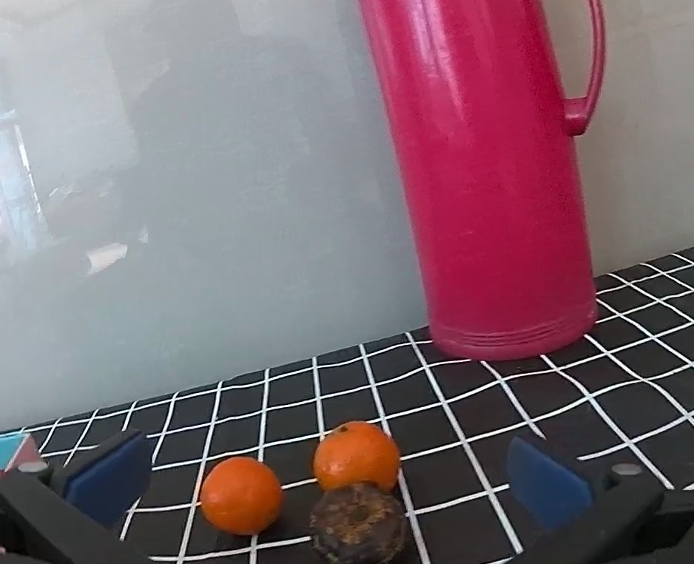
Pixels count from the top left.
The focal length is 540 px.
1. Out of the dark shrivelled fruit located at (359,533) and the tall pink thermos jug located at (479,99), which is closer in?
the dark shrivelled fruit
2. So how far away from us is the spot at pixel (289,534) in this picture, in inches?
about 9.7 inches
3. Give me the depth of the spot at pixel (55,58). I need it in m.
about 0.398 metres
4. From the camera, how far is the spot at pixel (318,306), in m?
about 0.468 metres
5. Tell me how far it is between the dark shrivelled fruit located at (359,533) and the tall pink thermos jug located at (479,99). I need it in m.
about 0.259 metres
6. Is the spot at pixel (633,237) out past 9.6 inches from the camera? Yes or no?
yes
